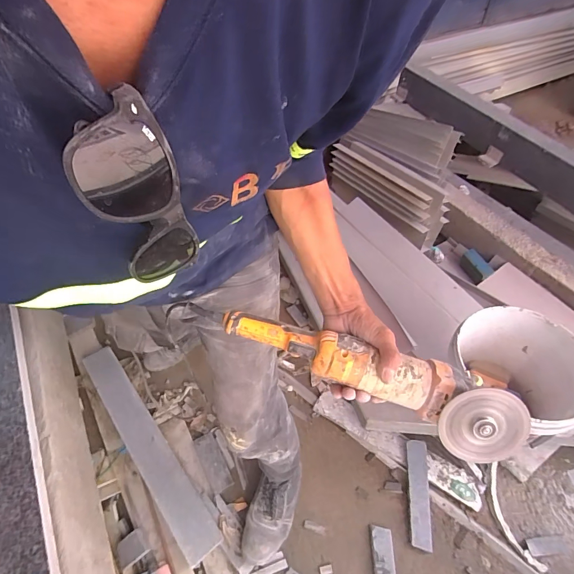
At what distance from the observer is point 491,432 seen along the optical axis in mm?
433

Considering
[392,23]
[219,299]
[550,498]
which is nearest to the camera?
[392,23]

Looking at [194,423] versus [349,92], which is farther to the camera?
[194,423]

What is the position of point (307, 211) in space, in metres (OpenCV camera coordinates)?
(0.026, -0.099, 0.476)

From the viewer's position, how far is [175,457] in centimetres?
112.5

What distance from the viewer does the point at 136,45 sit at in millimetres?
168

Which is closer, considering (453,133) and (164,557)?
(164,557)

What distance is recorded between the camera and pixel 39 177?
0.185 metres

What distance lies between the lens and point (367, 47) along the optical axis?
0.222 metres

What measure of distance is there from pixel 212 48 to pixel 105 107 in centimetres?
5.7

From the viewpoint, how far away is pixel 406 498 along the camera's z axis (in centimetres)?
108.2

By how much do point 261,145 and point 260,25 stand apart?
7.1 centimetres

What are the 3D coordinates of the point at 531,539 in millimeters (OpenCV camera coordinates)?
(689, 711, 1028)

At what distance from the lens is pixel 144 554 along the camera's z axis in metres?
0.960

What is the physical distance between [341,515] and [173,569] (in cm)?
47.2

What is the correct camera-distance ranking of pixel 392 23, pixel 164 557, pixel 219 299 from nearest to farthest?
pixel 392 23, pixel 219 299, pixel 164 557

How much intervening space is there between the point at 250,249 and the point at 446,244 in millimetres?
1540

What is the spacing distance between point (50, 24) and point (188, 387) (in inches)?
50.72

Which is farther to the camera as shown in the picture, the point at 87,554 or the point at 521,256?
the point at 521,256

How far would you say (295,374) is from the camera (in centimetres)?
134.5

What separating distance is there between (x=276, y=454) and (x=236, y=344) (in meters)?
0.346

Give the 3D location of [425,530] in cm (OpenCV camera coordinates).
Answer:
(39.0, 68.2, 102.5)

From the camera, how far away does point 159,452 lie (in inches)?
44.24
